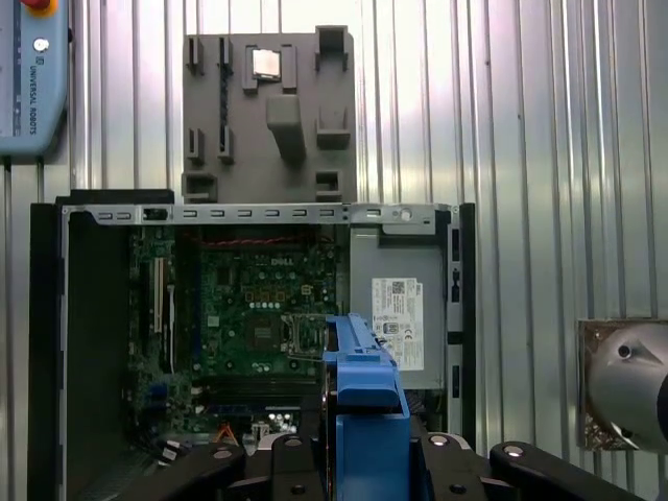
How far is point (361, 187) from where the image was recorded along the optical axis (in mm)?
513

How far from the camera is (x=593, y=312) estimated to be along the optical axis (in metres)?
0.513

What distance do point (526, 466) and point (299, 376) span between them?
0.399 m

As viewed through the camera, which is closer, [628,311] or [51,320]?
[51,320]

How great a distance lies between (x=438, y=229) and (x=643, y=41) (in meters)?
0.439

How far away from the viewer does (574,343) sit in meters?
0.512

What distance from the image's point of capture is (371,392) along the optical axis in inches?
4.79

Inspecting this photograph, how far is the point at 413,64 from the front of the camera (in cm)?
51.8

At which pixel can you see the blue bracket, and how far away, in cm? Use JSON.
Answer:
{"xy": [365, 397], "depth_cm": 12.2}

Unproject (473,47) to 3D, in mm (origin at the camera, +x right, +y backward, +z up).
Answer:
(180, -521, 263)

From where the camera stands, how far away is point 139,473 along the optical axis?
419 mm

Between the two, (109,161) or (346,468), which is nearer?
(346,468)

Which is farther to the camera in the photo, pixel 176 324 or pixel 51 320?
pixel 176 324

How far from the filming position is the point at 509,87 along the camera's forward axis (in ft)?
1.705

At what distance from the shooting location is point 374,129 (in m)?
0.515

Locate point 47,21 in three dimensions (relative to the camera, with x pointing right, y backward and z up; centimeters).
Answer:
(-33.0, -47.6, 27.1)

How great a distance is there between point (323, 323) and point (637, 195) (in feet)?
1.400

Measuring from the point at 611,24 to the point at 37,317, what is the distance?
0.714m
